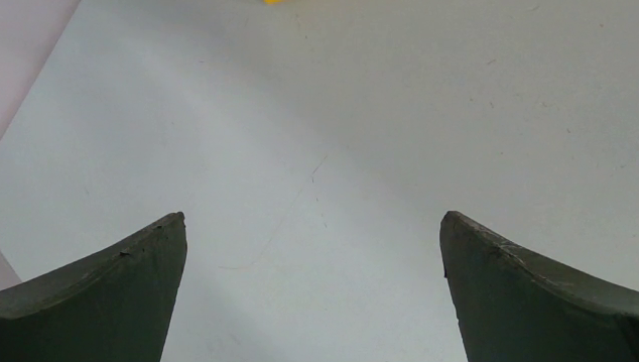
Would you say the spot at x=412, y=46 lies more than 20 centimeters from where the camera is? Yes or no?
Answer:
yes
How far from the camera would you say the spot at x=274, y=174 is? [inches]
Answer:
17.4 inches
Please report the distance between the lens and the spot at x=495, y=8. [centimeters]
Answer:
37.0 centimeters
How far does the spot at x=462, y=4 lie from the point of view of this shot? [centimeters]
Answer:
37.9 centimeters
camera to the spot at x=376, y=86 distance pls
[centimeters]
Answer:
40.6 centimeters
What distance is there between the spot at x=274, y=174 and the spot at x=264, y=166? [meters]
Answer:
0.014 meters
